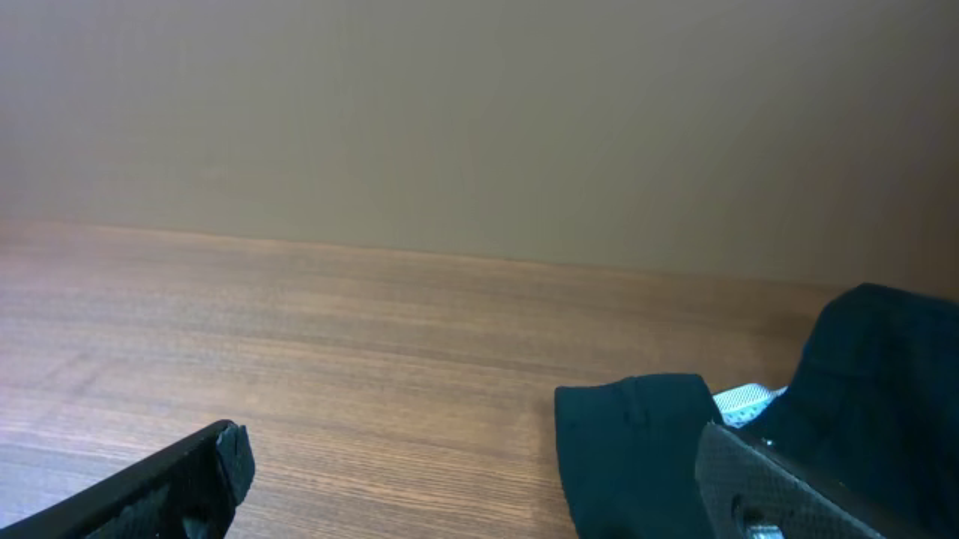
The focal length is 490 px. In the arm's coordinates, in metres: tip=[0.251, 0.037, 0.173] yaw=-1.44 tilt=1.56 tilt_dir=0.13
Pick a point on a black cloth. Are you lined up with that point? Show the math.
Black cloth: at (860, 421)
Where the gripper would land if it went straight down: below the image
Error right in the image ≈ 0.278 m
Error up in the image ≈ 0.192 m
Image right, in the arm's axes = (cos(yaw), sin(yaw)) = (cos(-1.44), sin(-1.44)) = (0.130, -0.991)
Image up, in the arm's axes = (-sin(yaw), cos(yaw)) = (0.991, 0.130)
Move = error right × image right + error up × image up = 0.278 × (0.130, -0.991) + 0.192 × (0.991, 0.130) = (0.226, -0.251) m
Goal = tip + move = (0.251, 0.037) + (0.226, -0.251) = (0.477, -0.214) m
Distance to move = √(0.226² + (-0.251)²) = 0.338 m
Lined up (within 0.02 m)? 0.338 ≥ 0.02, so no
